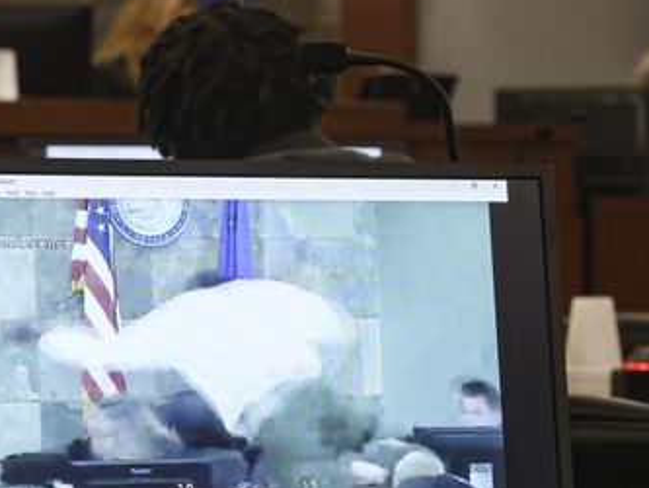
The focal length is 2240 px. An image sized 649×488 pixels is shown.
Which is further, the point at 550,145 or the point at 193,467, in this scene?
the point at 550,145

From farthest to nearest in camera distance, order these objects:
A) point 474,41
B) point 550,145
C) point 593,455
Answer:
point 474,41 > point 550,145 > point 593,455

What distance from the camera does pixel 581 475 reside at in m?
2.11

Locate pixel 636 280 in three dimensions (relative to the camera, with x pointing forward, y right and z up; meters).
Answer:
(7.15, 1.00, -0.12)

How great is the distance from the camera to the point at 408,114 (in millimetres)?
7051

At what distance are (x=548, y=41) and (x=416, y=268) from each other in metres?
8.02

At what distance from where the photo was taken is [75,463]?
155 cm

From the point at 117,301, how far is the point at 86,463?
0.37 feet

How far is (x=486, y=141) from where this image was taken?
665 cm

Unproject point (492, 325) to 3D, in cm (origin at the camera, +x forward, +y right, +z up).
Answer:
(164, 12, -6)

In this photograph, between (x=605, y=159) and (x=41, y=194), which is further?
(x=605, y=159)

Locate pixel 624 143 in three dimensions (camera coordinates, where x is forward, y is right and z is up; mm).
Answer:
(7197, 969, 323)

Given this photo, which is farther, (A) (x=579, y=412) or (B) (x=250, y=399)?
(A) (x=579, y=412)

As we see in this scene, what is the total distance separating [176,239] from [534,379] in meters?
0.28

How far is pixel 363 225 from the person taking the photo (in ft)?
5.33

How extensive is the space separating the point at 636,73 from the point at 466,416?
7.42 m

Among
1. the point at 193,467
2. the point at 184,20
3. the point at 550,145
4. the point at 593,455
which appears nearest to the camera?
the point at 193,467

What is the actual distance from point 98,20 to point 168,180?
7.58m

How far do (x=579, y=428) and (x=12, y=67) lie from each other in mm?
4974

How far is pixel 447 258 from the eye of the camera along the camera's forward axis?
1.64 meters

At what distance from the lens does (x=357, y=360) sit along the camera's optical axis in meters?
1.61

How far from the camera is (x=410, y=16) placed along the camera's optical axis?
30.5ft

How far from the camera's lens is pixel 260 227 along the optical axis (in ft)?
5.27
